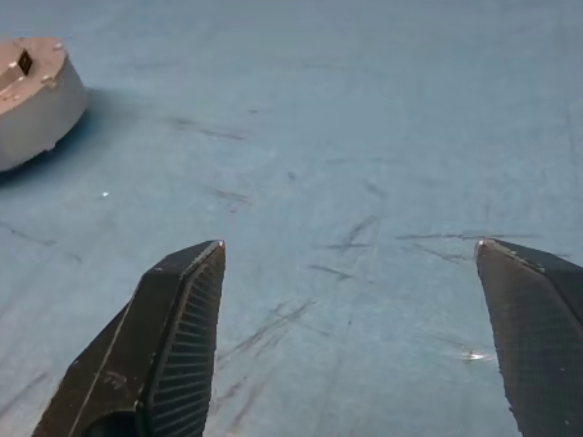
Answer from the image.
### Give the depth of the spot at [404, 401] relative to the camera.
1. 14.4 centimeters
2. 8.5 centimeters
1. 14.4 centimeters

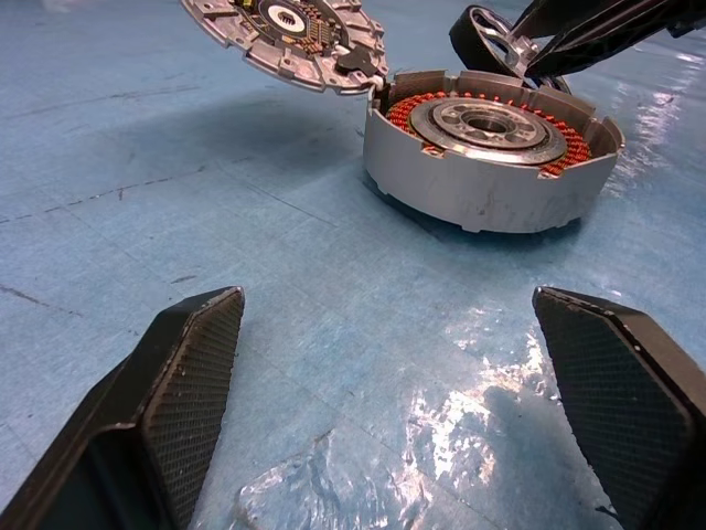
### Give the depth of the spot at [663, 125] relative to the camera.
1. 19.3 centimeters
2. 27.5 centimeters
2. 27.5 centimeters

